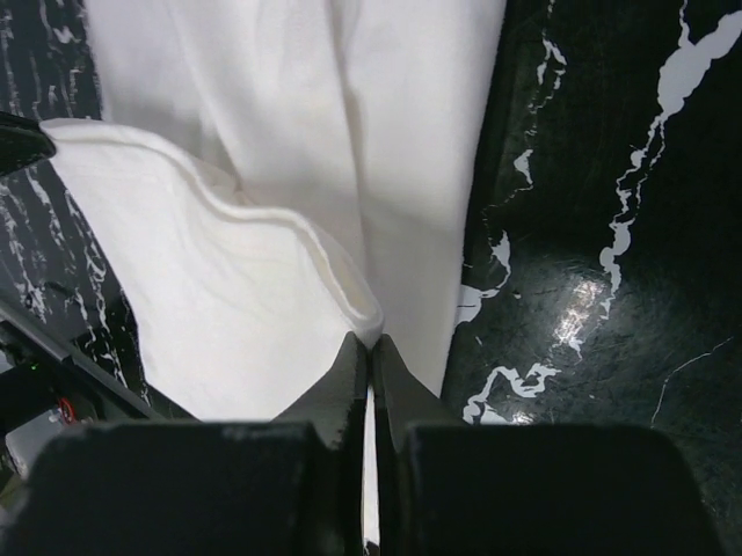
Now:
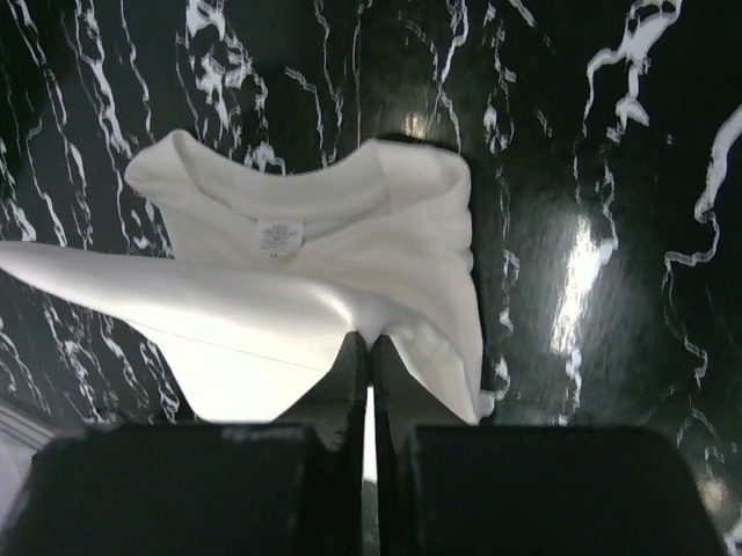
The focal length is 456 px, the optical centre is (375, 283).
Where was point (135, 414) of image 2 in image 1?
[63, 282]
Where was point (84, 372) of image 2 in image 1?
[12, 223]
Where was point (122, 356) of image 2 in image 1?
[48, 203]
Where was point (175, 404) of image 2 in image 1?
[101, 273]
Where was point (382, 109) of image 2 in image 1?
out of view
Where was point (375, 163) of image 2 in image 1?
out of view
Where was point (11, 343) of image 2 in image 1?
out of view
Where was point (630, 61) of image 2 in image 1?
out of view
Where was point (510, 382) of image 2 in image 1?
[510, 272]
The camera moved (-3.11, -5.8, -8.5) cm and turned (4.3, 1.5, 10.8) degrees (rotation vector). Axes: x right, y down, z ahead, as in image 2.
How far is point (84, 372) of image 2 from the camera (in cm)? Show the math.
In image 1: (12, 223)
Lens distortion: small
With the camera's turn undone = (12, 223) rotated by (-4.3, -1.5, -10.8) degrees = (-9, 328)
Shift in x = -9 − 84 = -93 px
Pixels from centre = -9 − 375 = -384 px
Depth = (focal length × move right − pixels from centre × move ahead) ÷ shift = (456 × (-3.11) − (-384) × (-8.5)) ÷ (-93) = (-1418.16 − 3264) ÷ (-93) = -4682.16 ÷ (-93) = 50.3 cm
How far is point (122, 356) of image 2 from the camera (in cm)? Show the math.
In image 1: (48, 203)
Lens distortion: small
With the camera's turn undone = (48, 203) rotated by (-4.3, -1.5, -10.8) degrees = (25, 301)
Shift in x = 25 − 122 = -97 px
Pixels from centre = 25 − 375 = -350 px
Depth = (focal length × move right − pixels from centre × move ahead) ÷ shift = (456 × (-3.11) − (-350) × (-8.5)) ÷ (-97) = (-1418.16 − 2975) ÷ (-97) = -4393.16 ÷ (-97) = 45.3 cm
